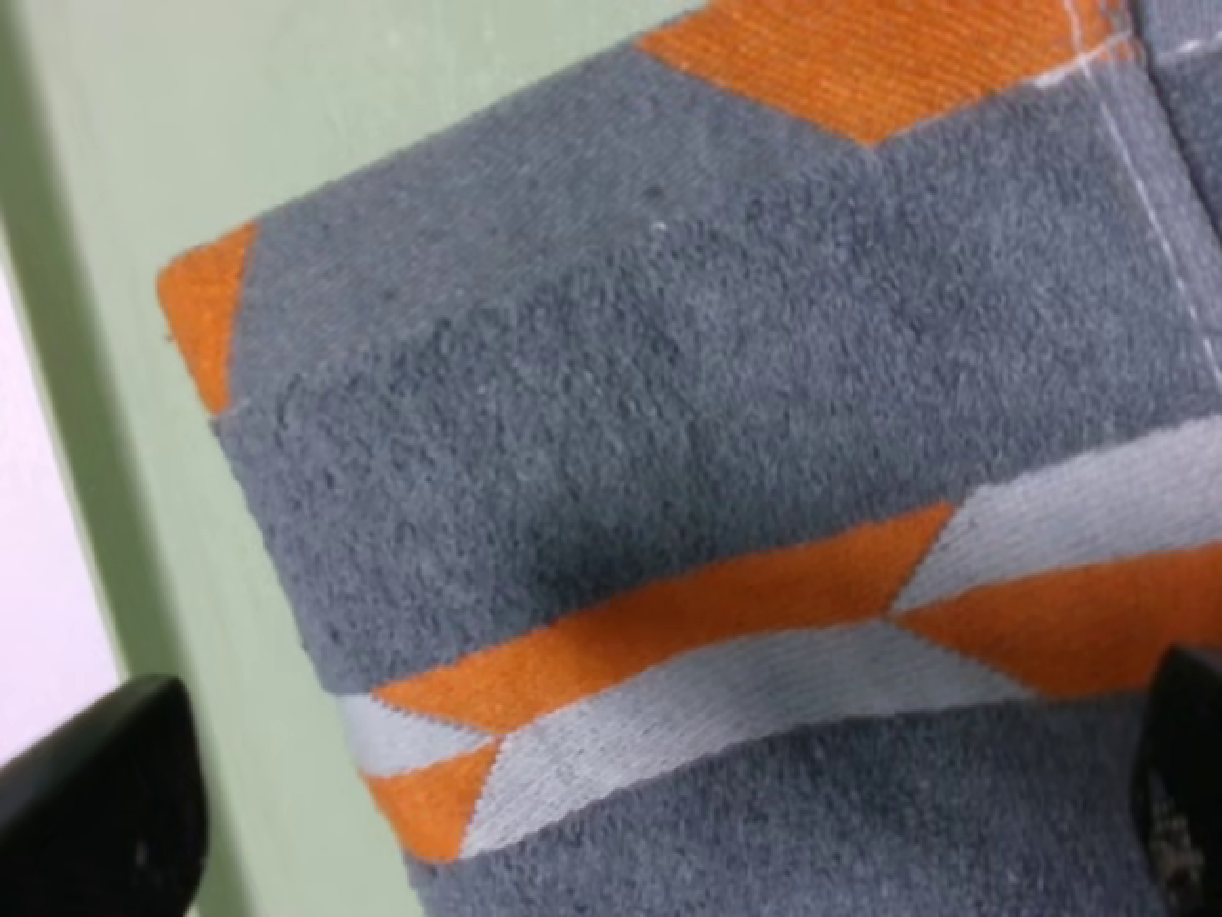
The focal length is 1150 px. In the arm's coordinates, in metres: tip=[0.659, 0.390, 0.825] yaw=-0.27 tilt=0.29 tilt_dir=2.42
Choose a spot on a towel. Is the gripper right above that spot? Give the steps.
Towel: at (724, 440)
Where the gripper would land: (733, 575)
Offset right in the picture ≈ -0.001 m
Offset up in the picture ≈ 0.022 m
Picture right, in the arm's axes = (cos(yaw), sin(yaw)) = (cos(-0.27), sin(-0.27)) = (0.964, -0.267)
Picture up, in the arm's axes = (-sin(yaw), cos(yaw)) = (0.267, 0.964)
Move = offset right * picture right + offset up * picture up = -0.001 * (0.964, -0.267) + 0.022 * (0.267, 0.964) = (0.005, 0.021) m
New position = tip + move = (0.659, 0.390) + (0.005, 0.021) = (0.664, 0.411) m
Distance to move = sqrt(0.005^2 + 0.021^2) = 0.022 m
Lined up (within 0.02 m)? 0.022 >= 0.02, so no
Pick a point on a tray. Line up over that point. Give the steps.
Tray: at (107, 381)
Where the gripper would land: (733, 575)
Offset right in the picture ≈ -0.131 m
Offset up in the picture ≈ 0.017 m
Picture right, in the arm's axes = (cos(yaw), sin(yaw)) = (cos(-0.27), sin(-0.27)) = (0.964, -0.267)
Picture up, in the arm's axes = (-sin(yaw), cos(yaw)) = (0.267, 0.964)
Move = offset right * picture right + offset up * picture up = -0.131 * (0.964, -0.267) + 0.017 * (0.267, 0.964) = (-0.122, 0.051) m
New position = tip + move = (0.659, 0.390) + (-0.122, 0.051) = (0.537, 0.441) m
Distance to move = sqrt((-0.122)^2 + 0.051^2) = 0.132 m
Already lined up (within 0.02 m)? 0.132 >= 0.02, so no
